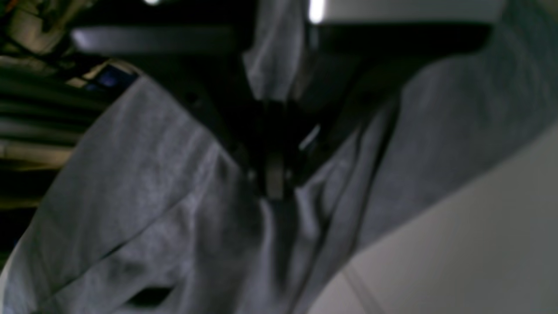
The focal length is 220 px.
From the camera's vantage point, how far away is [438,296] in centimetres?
9.9

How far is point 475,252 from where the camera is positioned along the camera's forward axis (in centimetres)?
9.5

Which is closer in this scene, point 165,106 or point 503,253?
point 503,253

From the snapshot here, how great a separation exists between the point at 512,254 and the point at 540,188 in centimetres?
2.8

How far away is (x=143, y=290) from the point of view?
0.17m

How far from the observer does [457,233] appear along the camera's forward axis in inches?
3.89

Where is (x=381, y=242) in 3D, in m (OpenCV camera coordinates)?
(0.050, 0.042, 0.111)

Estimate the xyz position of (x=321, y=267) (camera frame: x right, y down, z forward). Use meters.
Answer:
(0.023, 0.060, 0.122)

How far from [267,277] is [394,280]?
66 mm

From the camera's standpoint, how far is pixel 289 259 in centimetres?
12.9

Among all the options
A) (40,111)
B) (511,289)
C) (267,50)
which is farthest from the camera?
(40,111)

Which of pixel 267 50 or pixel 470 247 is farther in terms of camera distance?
pixel 267 50

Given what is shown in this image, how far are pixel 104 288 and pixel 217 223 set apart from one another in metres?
0.12

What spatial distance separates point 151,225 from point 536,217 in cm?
21.6

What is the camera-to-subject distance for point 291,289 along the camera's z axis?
0.419 ft

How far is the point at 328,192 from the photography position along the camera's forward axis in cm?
12.4

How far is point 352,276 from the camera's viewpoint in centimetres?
11.5

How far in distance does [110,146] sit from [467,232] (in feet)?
0.82

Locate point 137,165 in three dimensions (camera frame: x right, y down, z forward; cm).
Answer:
(-11.4, 0.8, 18.7)

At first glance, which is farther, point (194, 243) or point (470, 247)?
point (194, 243)

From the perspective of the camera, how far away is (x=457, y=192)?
10.1cm

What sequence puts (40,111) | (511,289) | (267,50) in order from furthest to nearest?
1. (40,111)
2. (267,50)
3. (511,289)

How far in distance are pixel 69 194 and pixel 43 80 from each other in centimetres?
17.6
